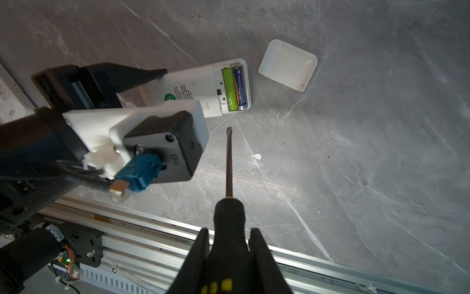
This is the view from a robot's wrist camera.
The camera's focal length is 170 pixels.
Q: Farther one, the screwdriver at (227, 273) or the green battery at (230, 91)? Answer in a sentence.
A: Of the screwdriver at (227, 273) and the green battery at (230, 91), the more distant from the viewpoint is the green battery.
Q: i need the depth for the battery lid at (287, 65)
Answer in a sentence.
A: The range from the camera to the battery lid at (287, 65) is 18.5 centimeters.
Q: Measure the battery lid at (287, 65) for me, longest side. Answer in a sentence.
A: The true length of the battery lid at (287, 65), not its pixel size, is 5.6 centimeters.
